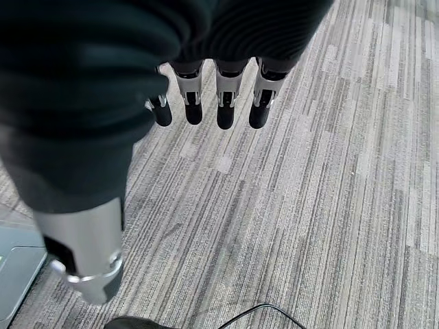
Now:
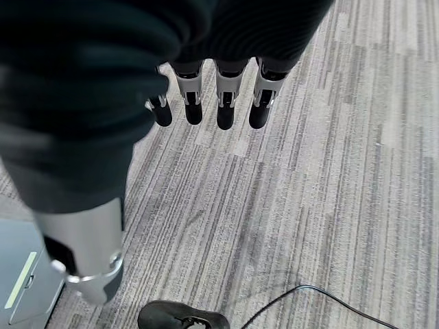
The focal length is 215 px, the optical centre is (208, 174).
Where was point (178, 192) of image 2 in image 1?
[157, 204]
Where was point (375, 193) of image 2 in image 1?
[347, 220]
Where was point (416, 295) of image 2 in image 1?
[377, 323]
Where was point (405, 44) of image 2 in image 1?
[386, 81]
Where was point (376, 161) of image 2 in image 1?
[350, 189]
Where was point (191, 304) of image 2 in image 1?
[159, 320]
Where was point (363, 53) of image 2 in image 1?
[347, 86]
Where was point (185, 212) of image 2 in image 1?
[162, 225]
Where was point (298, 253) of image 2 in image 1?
[270, 274]
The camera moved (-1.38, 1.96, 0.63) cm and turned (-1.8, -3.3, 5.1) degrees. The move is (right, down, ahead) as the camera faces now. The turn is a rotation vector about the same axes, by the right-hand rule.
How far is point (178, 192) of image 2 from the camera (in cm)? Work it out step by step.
In image 1: (157, 204)
Lens distortion: small
With the camera's turn undone = (157, 204) rotated by (1.8, 3.3, -5.1) degrees = (173, 201)
Shift in y = 201 - 192 = 9 px, too small to triangulate
Depth by eye: about 52.9 cm
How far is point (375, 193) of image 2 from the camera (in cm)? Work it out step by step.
In image 1: (347, 220)
Lens distortion: small
With the camera's turn undone = (347, 220) rotated by (1.8, 3.3, -5.1) degrees = (368, 201)
Shift in y = 201 - 193 = 8 px, too small to triangulate
Depth by eye: about 51.1 cm
